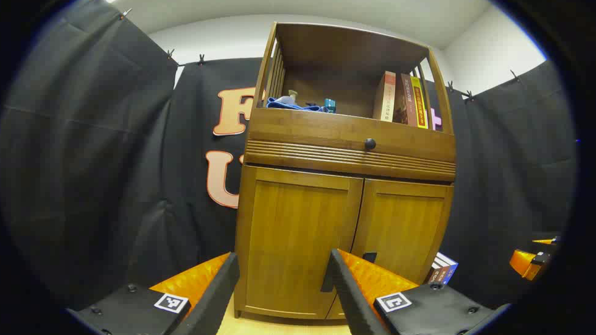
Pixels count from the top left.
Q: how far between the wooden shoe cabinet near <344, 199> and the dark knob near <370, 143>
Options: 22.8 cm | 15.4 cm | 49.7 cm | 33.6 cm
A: 15.4 cm
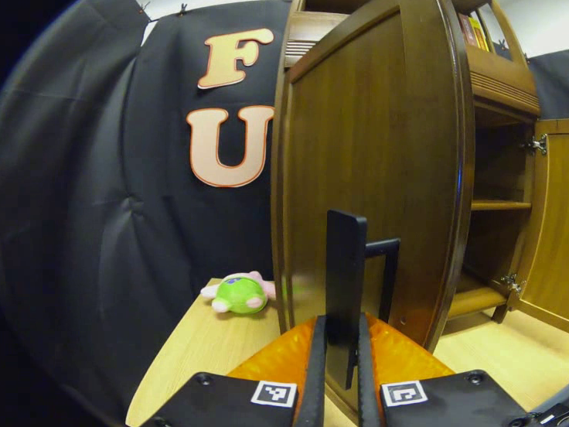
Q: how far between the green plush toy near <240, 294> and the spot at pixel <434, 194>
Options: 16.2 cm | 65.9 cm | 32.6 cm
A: 65.9 cm
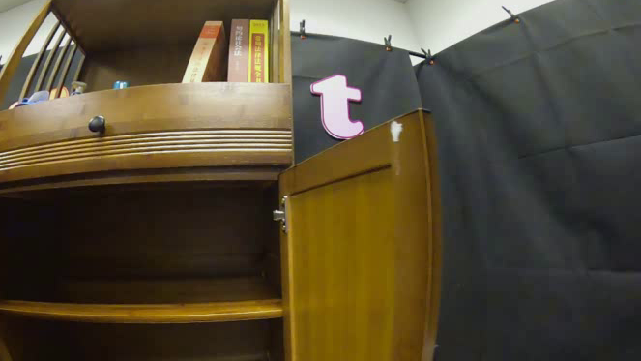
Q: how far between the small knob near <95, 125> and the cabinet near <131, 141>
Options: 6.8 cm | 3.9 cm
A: 6.8 cm
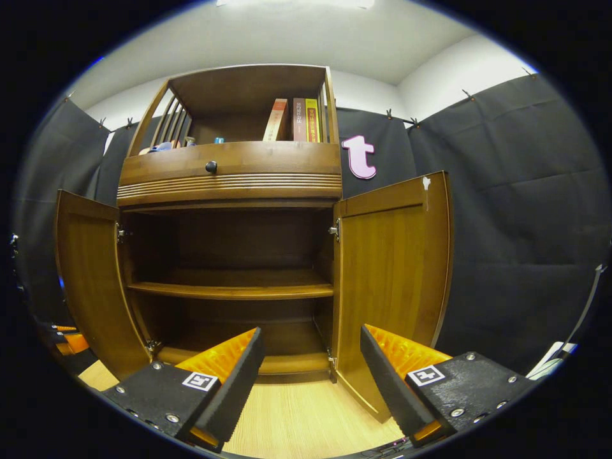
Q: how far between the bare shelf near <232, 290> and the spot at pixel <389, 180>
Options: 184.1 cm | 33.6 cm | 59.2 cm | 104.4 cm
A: 104.4 cm
